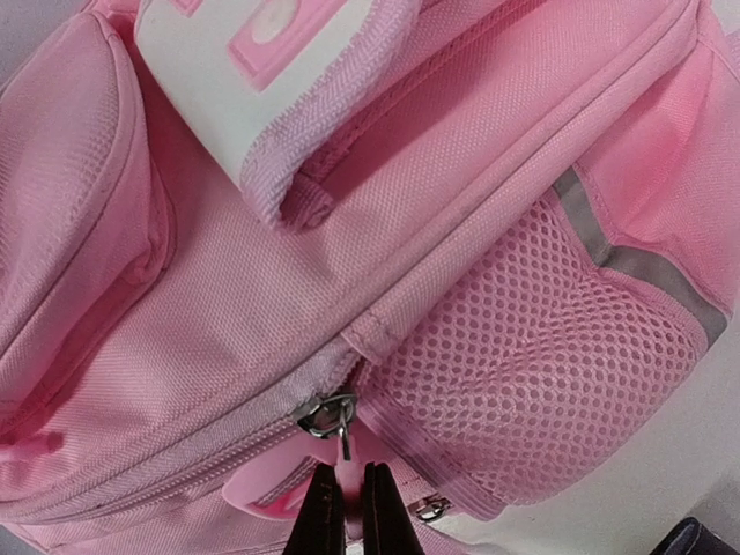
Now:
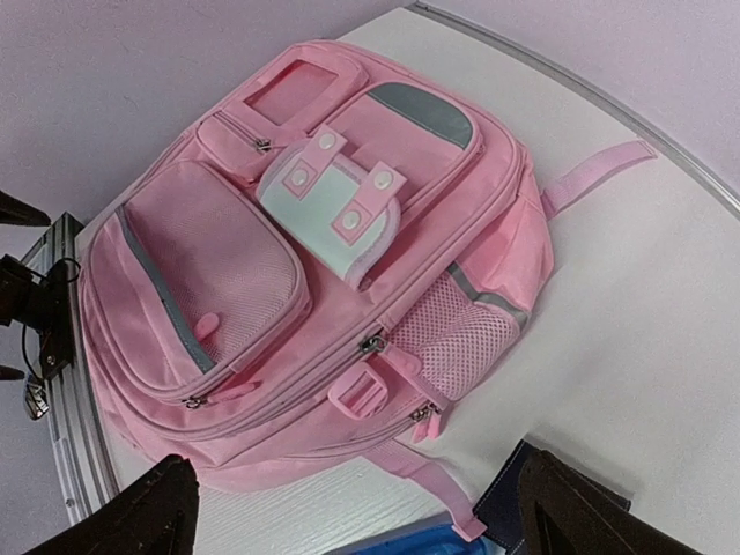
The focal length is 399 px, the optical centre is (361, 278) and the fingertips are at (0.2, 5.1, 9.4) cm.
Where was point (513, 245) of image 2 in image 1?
[694, 147]
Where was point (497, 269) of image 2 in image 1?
[657, 197]
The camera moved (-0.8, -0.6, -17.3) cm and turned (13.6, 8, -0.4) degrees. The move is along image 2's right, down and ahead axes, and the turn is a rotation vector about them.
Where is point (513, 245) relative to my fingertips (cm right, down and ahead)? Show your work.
Match in image 1: (694, 147)
Lens distortion: too large to triangulate
Depth by eye ≈ 27.9 cm
Right of the camera ≈ 11.2 cm
Down from the camera ≈ -2.4 cm
Offset = (right, down, depth) - fingertips = (11.2, -2.4, 27.9) - (0.2, 5.1, 9.4) = (11.0, -7.5, 18.5) cm
Would the fingertips close on that exact spot? no
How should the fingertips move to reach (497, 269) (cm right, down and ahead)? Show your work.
Match in image 1: (657, 197)
Lens distortion: too large to triangulate
Depth by eye ≈ 28.3 cm
Right of the camera ≈ 10.1 cm
Down from the camera ≈ -0.6 cm
Offset = (right, down, depth) - fingertips = (10.1, -0.6, 28.3) - (0.2, 5.1, 9.4) = (9.9, -5.7, 18.9) cm
Would the fingertips close on that exact spot? no
